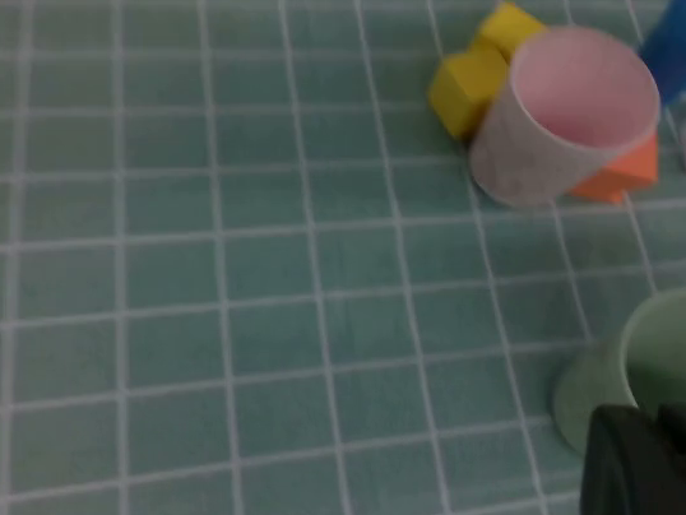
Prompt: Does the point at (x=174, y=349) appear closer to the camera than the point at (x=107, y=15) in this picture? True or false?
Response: true

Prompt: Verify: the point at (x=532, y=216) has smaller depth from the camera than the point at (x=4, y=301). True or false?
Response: false

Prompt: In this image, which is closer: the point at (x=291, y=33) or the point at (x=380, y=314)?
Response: the point at (x=380, y=314)

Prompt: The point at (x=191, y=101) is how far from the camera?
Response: 48.1 cm

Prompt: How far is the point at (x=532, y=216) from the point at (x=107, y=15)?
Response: 29.9 cm

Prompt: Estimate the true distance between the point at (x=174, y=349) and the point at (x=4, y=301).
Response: 8.7 cm

